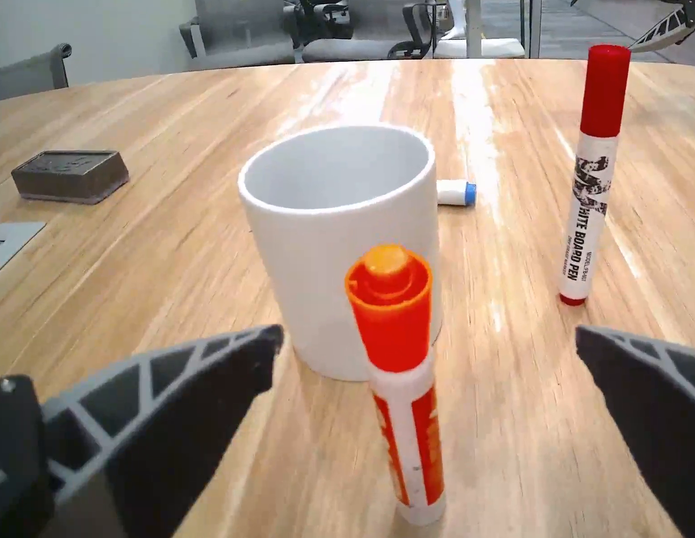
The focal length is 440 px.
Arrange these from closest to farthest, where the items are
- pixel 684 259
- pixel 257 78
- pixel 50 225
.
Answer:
pixel 684 259, pixel 50 225, pixel 257 78

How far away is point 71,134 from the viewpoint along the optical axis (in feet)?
1.959

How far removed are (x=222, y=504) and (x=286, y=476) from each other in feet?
0.089

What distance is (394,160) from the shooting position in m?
0.206

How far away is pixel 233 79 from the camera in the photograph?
0.700 m

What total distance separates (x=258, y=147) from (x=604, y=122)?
0.362 metres

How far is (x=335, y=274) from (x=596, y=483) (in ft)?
0.423

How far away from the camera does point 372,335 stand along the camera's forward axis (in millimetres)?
95

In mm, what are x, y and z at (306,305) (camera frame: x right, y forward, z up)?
(-17, 189, -16)

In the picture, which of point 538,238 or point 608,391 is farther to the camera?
point 538,238

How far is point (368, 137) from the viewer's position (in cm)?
20.9

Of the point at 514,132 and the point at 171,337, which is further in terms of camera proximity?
the point at 514,132

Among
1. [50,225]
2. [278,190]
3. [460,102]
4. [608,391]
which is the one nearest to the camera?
[608,391]

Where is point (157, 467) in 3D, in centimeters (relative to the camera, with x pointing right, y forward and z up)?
(-3.2, 7.5, -3.3)

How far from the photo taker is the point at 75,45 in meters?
1.510

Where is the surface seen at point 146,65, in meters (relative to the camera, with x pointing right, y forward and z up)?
(-0.908, 1.892, 0.874)

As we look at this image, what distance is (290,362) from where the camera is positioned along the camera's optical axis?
23.1 cm

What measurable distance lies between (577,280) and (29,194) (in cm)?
50.5

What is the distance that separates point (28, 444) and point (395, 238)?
0.130 m

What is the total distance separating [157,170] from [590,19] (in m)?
5.394

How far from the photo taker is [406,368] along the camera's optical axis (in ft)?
0.333

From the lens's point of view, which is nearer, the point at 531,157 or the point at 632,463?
the point at 632,463

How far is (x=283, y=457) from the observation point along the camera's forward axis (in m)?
0.192
